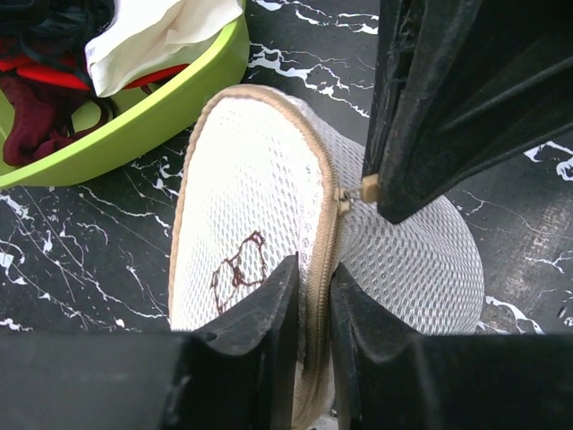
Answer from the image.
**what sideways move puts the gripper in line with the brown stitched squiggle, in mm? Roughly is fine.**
left: 23 mm

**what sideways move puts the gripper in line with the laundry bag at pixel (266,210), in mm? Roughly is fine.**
left: 18 mm

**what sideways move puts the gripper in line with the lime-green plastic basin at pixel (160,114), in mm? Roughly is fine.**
left: 117 mm

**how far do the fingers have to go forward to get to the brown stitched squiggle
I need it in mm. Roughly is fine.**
roughly 11 mm

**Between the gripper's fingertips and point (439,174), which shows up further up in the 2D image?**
point (439,174)

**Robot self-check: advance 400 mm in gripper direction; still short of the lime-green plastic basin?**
no

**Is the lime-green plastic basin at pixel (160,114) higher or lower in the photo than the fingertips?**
higher

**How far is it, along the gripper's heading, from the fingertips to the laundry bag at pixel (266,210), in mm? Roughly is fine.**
roughly 17 mm

